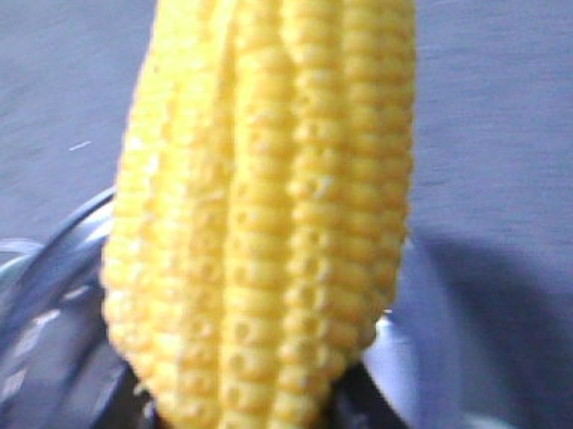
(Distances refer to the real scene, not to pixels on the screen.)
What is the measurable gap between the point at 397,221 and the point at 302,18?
3.0 centimetres

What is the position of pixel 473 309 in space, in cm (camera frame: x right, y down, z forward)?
(10.2, 5.2, 41.4)

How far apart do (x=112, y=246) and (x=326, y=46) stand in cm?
4.0

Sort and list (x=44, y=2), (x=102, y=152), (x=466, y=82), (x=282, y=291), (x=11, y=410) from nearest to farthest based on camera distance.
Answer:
(x=282, y=291), (x=11, y=410), (x=466, y=82), (x=102, y=152), (x=44, y=2)

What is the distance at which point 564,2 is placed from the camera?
1.683 feet

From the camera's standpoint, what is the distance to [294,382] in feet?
0.292

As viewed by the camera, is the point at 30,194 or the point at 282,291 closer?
the point at 282,291

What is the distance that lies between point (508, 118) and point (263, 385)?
1.385ft

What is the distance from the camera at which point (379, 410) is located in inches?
3.47

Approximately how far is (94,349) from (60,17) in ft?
1.820

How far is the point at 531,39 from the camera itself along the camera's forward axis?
50.7cm

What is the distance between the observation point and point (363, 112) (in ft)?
0.316

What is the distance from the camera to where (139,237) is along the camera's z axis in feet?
0.314

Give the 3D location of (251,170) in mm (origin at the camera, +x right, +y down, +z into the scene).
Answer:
(-4, -6, 92)

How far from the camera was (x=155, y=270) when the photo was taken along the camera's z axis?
0.306 ft

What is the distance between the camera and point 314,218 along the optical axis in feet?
0.301

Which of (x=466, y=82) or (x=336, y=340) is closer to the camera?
(x=336, y=340)

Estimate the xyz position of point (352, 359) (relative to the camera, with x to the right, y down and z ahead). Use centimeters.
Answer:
(0.8, 1.9, 9.5)

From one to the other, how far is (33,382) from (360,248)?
0.311 m

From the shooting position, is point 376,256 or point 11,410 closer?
point 376,256

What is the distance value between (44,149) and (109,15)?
0.602 feet

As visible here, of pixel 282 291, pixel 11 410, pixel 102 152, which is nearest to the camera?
pixel 282 291

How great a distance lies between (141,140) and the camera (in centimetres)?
9.9
